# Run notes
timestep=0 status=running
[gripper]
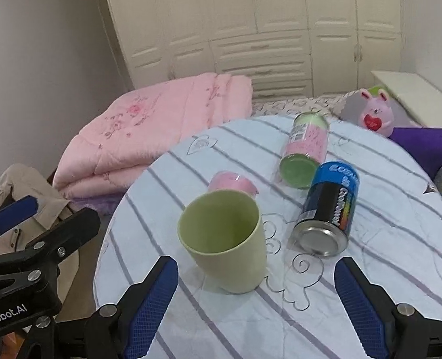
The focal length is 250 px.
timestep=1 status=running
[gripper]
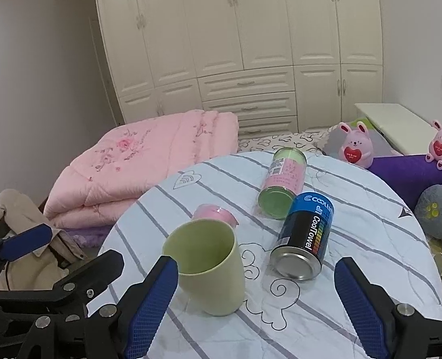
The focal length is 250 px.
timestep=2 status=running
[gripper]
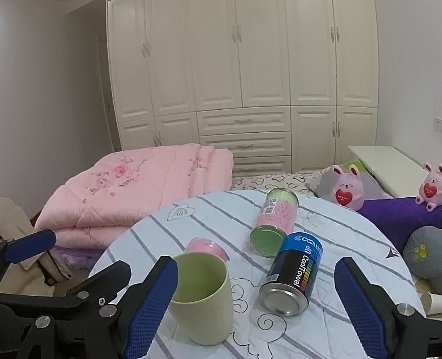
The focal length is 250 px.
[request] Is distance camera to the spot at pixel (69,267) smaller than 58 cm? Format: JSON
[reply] {"estimate": false}
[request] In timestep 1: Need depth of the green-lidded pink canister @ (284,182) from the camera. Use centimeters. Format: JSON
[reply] {"estimate_cm": 37.2}
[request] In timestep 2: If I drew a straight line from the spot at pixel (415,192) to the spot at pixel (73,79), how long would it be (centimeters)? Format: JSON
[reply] {"estimate_cm": 372.0}
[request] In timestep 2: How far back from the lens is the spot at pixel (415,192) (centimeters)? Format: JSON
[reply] {"estimate_cm": 94.2}
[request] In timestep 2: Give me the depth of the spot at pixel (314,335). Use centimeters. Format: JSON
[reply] {"estimate_cm": 24.3}
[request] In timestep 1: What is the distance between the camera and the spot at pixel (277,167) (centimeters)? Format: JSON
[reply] {"estimate_cm": 40.9}
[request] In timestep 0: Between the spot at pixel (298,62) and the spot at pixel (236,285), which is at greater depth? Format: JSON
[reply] {"estimate": "spot at pixel (298,62)"}
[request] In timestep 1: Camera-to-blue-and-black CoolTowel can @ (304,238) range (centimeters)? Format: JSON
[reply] {"estimate_cm": 27.0}
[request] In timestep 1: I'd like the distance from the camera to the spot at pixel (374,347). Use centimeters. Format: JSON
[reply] {"estimate_cm": 5.7}
